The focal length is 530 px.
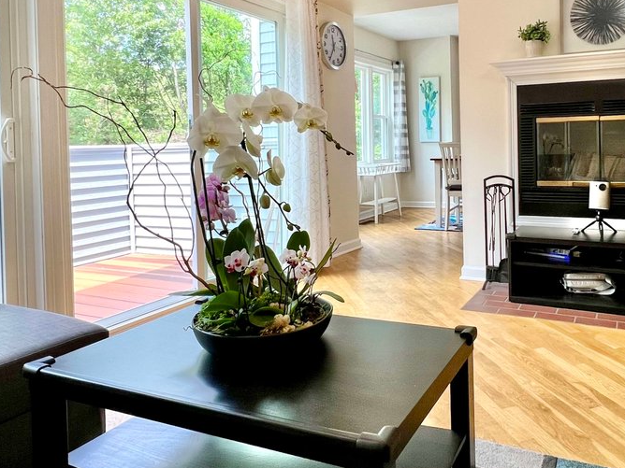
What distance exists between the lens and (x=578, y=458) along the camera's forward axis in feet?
5.08

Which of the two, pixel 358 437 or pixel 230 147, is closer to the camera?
pixel 358 437

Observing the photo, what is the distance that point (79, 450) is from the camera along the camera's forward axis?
4.78 ft

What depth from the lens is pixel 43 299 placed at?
8.91ft

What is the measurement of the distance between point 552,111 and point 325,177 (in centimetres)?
182

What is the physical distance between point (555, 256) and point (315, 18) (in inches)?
104

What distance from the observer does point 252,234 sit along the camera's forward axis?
1375 mm

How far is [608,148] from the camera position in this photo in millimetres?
3098

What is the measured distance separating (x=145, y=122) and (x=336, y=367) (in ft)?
7.90

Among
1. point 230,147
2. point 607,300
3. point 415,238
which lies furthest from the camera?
point 415,238

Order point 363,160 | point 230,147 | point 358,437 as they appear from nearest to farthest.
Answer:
point 358,437 < point 230,147 < point 363,160

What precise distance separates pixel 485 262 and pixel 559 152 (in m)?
0.93

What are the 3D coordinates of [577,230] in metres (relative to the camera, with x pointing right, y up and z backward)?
(1.66, 0.02, -3.09)

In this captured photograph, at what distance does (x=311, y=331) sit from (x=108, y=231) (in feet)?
7.17

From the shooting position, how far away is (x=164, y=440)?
148 centimetres

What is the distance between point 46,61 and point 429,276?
105 inches

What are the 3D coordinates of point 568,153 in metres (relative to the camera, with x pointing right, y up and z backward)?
(1.70, 0.53, -3.25)

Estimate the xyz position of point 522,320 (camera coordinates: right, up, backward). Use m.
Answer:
(1.16, -0.48, -2.78)

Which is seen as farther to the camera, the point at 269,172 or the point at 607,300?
the point at 607,300

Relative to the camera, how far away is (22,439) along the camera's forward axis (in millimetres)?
1625

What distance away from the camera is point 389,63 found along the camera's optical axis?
24.8 ft

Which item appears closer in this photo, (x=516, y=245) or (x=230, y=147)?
(x=230, y=147)

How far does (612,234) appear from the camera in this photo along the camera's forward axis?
2.92m
